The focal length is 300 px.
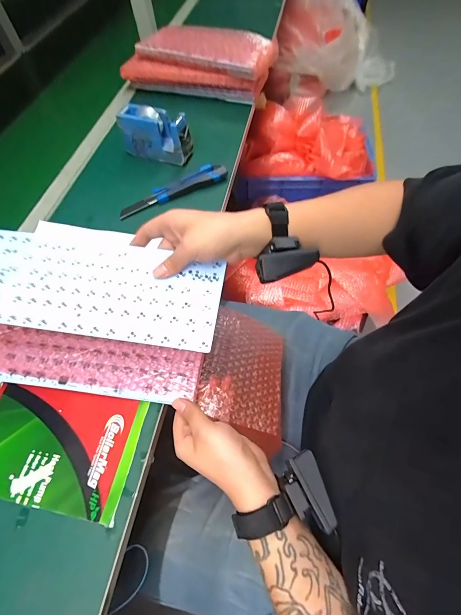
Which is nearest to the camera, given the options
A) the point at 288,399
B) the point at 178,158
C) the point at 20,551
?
the point at 20,551

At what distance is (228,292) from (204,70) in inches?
22.25

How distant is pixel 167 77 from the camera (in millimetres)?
704

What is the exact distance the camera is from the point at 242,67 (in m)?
0.650

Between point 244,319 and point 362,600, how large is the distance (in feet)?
1.023

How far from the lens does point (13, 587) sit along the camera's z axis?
0.305 metres

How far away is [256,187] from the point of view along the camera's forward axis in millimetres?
1134

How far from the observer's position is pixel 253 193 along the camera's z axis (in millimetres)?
1140

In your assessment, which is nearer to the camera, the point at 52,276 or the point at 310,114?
the point at 52,276

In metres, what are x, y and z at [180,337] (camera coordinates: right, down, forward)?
(-0.055, 0.032, 0.331)

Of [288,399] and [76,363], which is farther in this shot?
[288,399]

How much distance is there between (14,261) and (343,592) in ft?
1.655

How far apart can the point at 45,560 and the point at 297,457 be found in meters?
0.291

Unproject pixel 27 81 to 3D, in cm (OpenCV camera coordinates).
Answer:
(-72.0, -80.2, 107.3)

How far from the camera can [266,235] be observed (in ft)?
1.124

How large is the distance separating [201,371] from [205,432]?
0.283 ft

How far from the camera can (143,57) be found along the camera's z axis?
2.387 feet

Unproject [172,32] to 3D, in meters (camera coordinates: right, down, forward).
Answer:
(-0.137, -0.645, 0.711)

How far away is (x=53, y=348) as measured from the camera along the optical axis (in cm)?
39.8

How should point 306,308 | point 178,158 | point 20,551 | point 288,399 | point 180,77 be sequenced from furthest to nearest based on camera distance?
point 306,308 > point 180,77 > point 178,158 > point 288,399 > point 20,551

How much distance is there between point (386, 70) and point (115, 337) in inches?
105.11

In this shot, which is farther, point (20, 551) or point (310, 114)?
point (310, 114)

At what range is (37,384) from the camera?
37.8 centimetres
